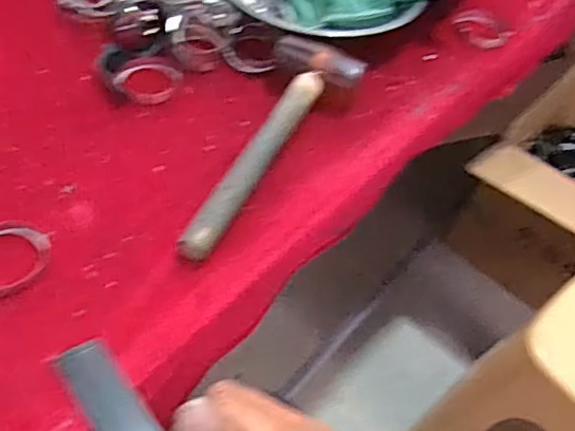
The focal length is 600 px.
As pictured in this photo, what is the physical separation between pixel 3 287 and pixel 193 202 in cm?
18.9

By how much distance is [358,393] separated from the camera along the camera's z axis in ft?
3.972

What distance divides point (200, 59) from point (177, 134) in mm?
129

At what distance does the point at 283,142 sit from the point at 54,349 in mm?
302

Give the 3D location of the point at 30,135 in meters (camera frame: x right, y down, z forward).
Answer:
(-0.274, -0.085, 0.623)

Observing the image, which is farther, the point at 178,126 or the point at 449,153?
the point at 449,153

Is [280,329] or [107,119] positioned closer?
[107,119]

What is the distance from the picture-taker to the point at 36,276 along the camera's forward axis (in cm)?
51.2

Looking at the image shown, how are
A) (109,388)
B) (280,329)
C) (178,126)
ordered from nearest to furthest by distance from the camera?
(109,388), (178,126), (280,329)

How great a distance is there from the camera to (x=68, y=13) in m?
0.738

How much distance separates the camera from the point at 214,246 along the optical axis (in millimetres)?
544

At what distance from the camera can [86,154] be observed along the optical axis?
61.3 centimetres

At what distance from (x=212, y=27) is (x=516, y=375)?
0.666 meters

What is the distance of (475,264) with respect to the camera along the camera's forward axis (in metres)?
1.471

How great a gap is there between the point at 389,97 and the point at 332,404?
68.6 centimetres

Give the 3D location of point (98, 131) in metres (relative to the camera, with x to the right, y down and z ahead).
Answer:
(-0.204, -0.091, 0.637)

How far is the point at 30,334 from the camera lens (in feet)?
1.574

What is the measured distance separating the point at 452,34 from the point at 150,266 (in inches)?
20.85

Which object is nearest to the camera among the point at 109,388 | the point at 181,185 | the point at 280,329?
the point at 109,388

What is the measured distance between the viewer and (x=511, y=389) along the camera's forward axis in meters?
0.938

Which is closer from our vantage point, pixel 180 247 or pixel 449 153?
pixel 180 247

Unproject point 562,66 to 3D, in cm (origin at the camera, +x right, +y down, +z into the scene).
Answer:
(64.5, -35.1, 144.0)

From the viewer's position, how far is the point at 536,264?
134.1 cm
